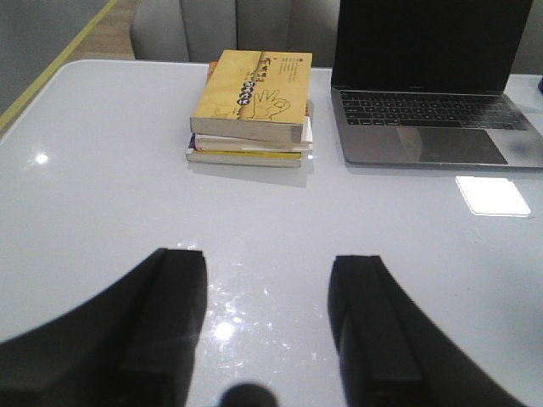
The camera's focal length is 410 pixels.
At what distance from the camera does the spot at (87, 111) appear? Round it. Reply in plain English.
Looking through the camera, the spot at (87, 111) is about 64 cm away.
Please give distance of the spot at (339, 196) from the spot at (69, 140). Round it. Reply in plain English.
Taking depth into account, the spot at (339, 196) and the spot at (69, 140) are 38 cm apart.
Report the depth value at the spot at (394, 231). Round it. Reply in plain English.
From the lens, the spot at (394, 231) is about 48 cm away.
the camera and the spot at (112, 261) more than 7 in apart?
yes
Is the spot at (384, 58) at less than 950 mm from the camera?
yes
